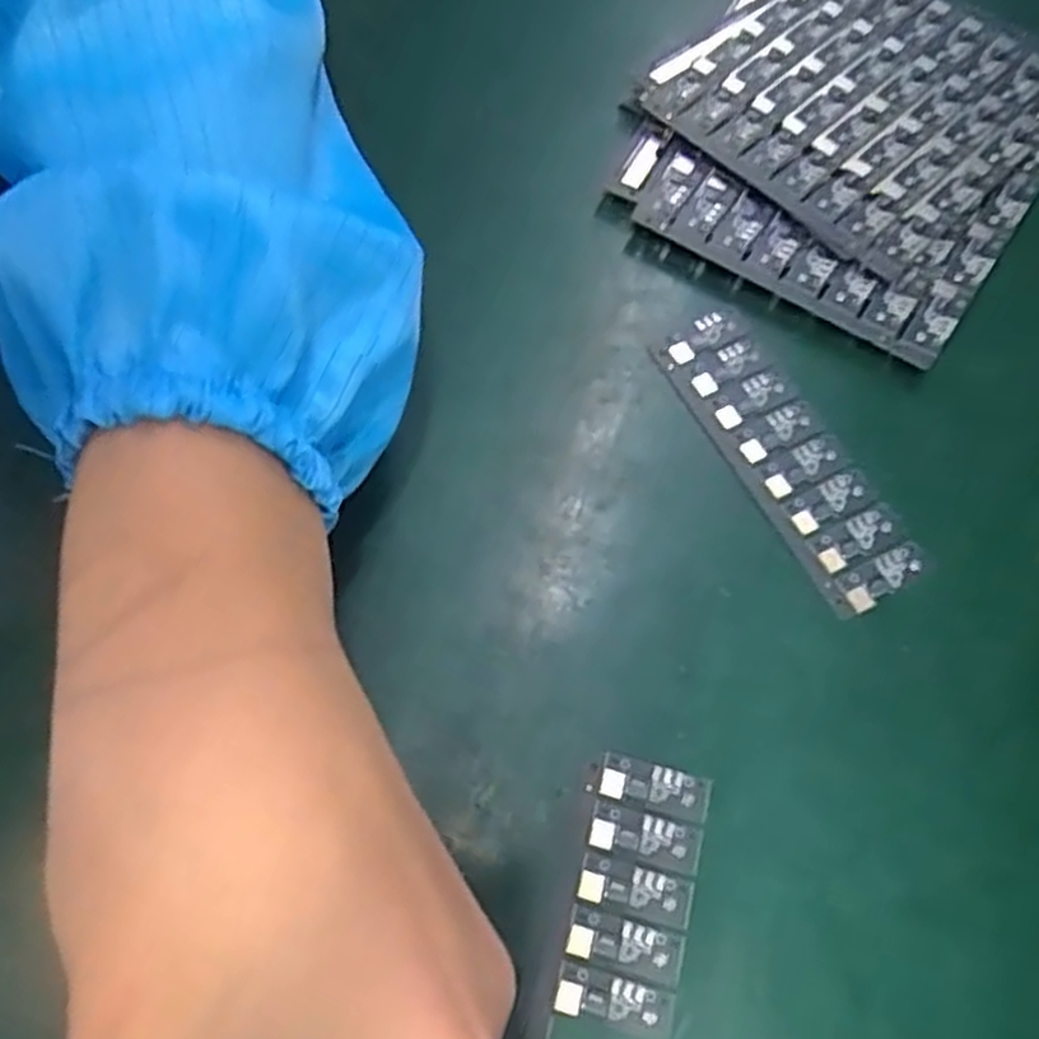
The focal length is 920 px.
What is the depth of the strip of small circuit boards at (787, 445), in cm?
25.7
